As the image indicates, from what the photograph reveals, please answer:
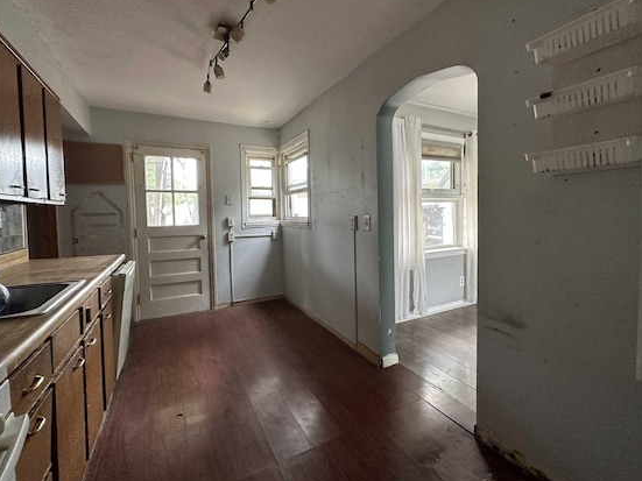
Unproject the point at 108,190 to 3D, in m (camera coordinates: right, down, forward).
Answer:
(-2.32, -0.56, 3.26)

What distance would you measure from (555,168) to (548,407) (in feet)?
3.39

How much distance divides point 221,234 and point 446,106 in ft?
10.2

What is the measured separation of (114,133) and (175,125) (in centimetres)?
62

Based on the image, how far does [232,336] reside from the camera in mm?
3040

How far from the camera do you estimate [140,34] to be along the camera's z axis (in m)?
1.86

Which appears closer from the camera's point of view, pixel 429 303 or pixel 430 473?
pixel 430 473

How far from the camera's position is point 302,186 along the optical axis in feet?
11.6

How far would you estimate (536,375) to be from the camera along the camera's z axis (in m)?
1.32

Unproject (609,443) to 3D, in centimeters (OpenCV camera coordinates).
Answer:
(110, 76, 111)

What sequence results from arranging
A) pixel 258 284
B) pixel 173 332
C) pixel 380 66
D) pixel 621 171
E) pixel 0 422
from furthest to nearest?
pixel 258 284 → pixel 173 332 → pixel 380 66 → pixel 621 171 → pixel 0 422

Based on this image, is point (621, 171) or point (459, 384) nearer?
point (621, 171)

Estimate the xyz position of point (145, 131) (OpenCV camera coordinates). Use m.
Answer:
(-2.00, -1.26, 3.33)

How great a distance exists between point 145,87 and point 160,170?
1.01 m

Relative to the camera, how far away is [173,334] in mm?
3107

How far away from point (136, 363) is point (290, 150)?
8.96 feet

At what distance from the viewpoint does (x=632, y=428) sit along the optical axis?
3.46 ft

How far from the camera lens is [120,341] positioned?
227cm

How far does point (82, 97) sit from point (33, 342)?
2981 millimetres

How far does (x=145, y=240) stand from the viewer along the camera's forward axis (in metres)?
3.43

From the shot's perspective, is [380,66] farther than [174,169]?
No

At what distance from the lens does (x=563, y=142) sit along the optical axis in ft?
3.68

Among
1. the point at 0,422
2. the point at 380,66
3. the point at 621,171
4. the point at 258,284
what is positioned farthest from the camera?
the point at 258,284
